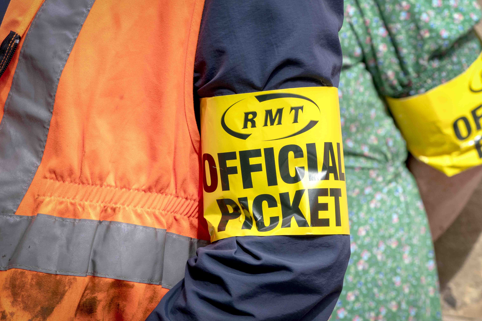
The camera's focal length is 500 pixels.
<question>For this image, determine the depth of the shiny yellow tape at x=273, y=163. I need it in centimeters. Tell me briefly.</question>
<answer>38.9 centimeters.</answer>
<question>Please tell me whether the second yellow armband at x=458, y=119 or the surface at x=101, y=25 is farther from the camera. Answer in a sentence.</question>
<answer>That's the second yellow armband at x=458, y=119.</answer>
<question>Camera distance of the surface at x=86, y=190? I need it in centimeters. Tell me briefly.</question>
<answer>Depth: 41.3 centimeters.</answer>
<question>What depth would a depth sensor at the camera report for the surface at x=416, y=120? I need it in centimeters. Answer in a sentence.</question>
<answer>The depth is 62.6 centimeters.</answer>
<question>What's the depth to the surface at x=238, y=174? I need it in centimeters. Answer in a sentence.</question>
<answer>The surface at x=238, y=174 sits about 39.5 centimeters away.</answer>
